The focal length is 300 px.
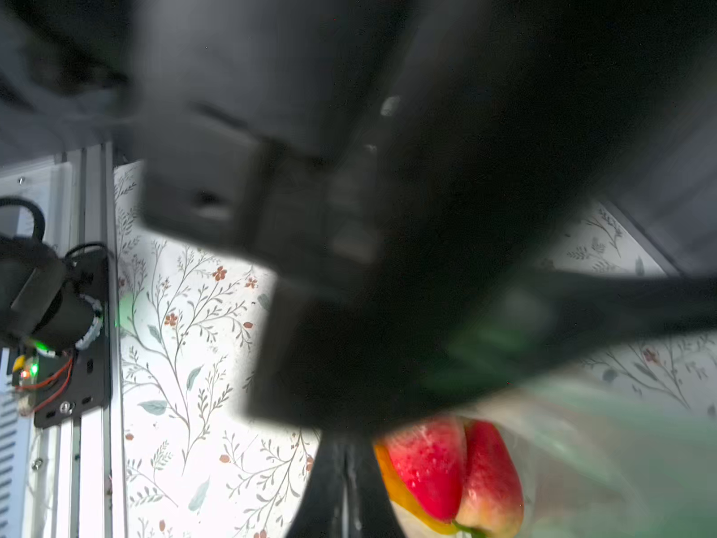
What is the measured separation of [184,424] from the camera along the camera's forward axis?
322mm

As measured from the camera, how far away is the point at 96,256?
395 mm

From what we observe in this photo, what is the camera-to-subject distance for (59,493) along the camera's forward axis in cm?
29.1

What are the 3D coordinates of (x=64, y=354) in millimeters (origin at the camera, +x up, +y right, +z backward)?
(-91, -336, -333)

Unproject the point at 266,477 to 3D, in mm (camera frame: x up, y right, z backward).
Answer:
(-196, -94, -306)

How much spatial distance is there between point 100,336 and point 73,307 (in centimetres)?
4.9

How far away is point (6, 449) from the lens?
302 mm

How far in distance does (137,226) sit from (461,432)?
0.476m

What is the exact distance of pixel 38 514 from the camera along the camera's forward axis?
282mm

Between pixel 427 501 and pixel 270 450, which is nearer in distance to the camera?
pixel 427 501

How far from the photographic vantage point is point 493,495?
0.220m

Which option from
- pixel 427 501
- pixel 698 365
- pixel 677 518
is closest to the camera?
pixel 427 501

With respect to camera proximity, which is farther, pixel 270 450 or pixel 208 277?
pixel 208 277

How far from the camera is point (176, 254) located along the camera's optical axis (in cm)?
41.0

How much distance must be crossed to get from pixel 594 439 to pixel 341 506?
0.396 metres

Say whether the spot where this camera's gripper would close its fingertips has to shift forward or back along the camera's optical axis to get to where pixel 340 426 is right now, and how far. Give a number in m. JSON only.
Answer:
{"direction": "back", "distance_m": 0.037}

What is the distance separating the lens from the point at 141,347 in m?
0.354

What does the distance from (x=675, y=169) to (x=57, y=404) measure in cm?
81.5

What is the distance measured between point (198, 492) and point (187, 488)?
0.45 inches

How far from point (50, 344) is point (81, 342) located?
26mm

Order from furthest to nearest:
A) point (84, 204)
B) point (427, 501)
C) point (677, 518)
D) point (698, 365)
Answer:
point (84, 204) > point (698, 365) > point (677, 518) > point (427, 501)

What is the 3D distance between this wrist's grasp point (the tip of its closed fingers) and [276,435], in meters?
0.269

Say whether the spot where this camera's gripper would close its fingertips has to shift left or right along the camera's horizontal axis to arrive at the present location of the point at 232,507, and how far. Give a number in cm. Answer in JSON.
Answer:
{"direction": "left", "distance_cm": 11.8}

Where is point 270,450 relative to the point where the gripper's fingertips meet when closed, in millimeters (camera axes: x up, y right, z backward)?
(-129, -87, -221)

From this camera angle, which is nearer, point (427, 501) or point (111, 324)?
point (427, 501)

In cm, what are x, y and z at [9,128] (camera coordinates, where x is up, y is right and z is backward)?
(19.7, -52.3, -42.6)

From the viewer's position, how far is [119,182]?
45.8cm
